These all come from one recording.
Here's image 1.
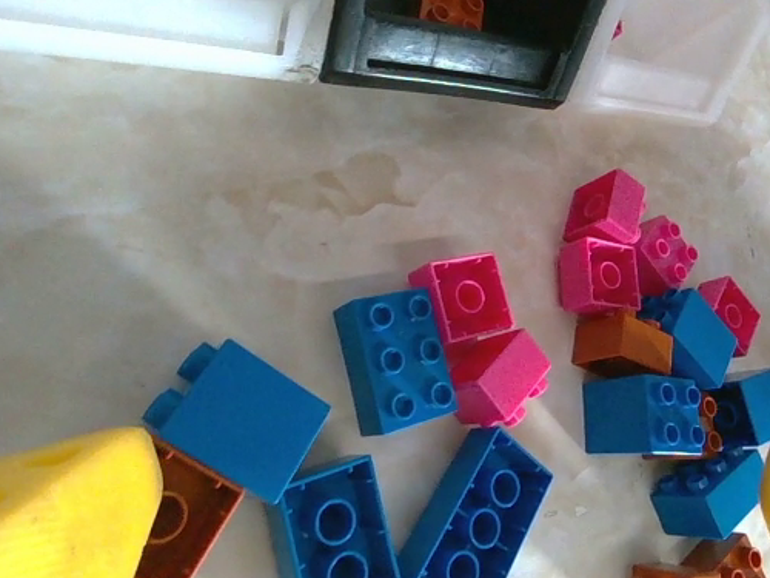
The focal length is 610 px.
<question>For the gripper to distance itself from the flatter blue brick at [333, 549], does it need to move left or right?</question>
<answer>right</answer>
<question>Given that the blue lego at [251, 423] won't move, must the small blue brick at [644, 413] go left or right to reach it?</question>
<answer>left</answer>
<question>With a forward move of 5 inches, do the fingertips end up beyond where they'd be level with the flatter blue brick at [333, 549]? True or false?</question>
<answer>true</answer>
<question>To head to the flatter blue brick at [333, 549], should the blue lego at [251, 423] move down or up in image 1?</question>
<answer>down</answer>
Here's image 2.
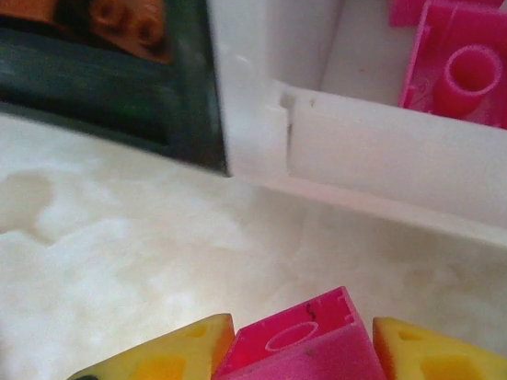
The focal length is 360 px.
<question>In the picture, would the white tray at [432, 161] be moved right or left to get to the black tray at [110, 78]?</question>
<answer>left</answer>
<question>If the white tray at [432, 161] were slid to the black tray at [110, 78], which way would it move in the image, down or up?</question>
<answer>up</answer>
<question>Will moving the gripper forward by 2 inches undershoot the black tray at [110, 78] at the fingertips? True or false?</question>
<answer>false</answer>
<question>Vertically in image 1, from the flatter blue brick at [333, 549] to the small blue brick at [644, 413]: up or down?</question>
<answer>up</answer>
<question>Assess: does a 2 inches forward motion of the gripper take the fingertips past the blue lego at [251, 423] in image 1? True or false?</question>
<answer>false</answer>
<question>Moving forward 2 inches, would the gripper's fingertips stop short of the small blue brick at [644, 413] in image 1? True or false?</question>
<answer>true</answer>
